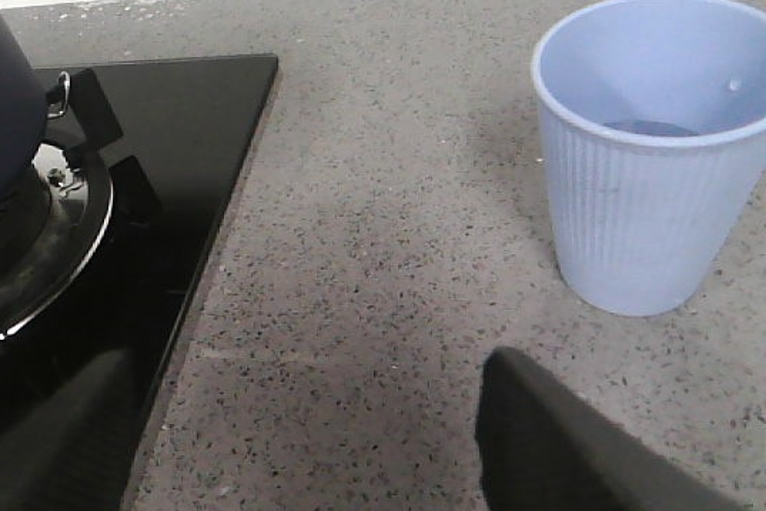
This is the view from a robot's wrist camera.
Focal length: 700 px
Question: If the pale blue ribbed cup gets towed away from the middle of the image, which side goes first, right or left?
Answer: Right.

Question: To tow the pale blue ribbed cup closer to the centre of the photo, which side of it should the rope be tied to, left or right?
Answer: Left.

